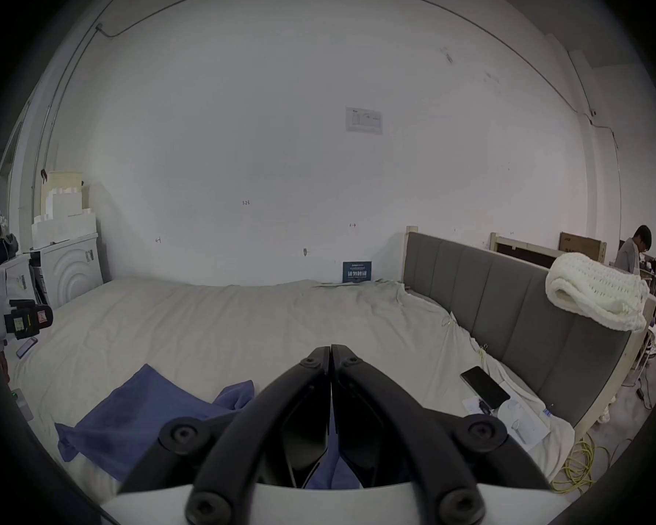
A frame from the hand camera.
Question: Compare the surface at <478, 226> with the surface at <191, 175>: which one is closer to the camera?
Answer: the surface at <191, 175>

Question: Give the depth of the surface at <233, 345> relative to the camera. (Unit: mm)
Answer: 586 mm

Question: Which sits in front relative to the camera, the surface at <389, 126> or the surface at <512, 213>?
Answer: the surface at <389, 126>

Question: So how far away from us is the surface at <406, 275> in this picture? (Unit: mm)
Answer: 1111 mm

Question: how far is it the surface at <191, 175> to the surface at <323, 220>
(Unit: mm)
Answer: 852 mm

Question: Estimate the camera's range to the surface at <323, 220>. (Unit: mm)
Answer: 1164 mm

